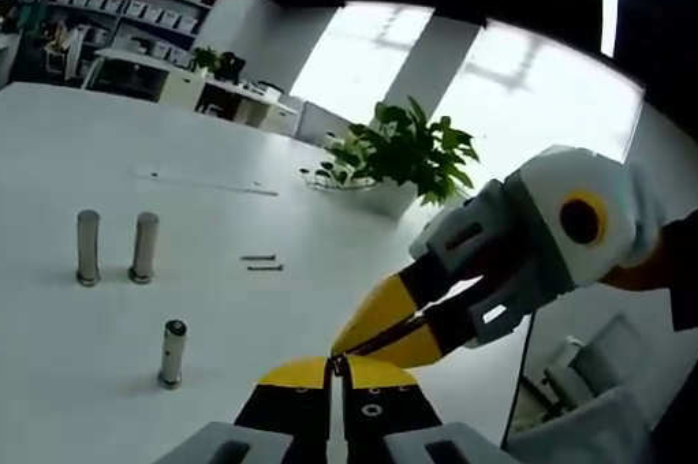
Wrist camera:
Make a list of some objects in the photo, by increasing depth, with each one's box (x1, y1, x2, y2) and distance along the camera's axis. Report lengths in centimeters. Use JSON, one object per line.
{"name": "silver metal cylinder", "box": [158, 319, 187, 389], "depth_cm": 14.0}
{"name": "silver metal cylinder", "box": [76, 210, 100, 287], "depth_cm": 18.0}
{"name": "silver metal cylinder", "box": [128, 212, 158, 284], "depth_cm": 22.1}
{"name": "green potted plant", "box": [302, 97, 479, 217], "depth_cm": 78.8}
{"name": "gray chair", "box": [294, 101, 351, 147], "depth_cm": 171.3}
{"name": "white desk", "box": [82, 48, 296, 127], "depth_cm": 229.1}
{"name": "green potted plant", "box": [191, 46, 220, 72], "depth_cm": 265.3}

